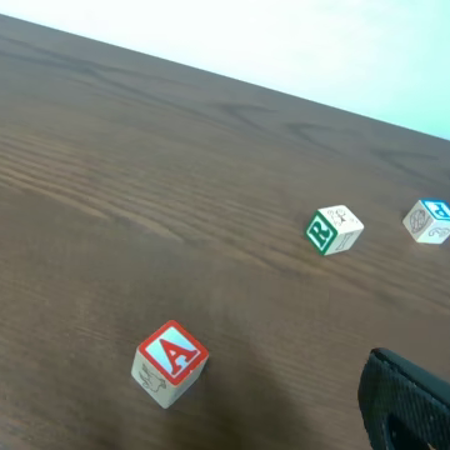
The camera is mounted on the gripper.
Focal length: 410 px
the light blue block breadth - 4 centimeters
